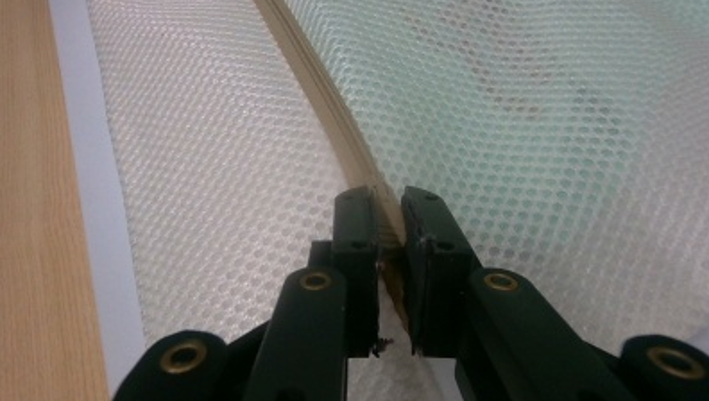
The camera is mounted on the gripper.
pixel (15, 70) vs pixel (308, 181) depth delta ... 3.9 in
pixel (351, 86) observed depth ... 5.7 in
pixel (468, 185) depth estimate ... 5.2 in
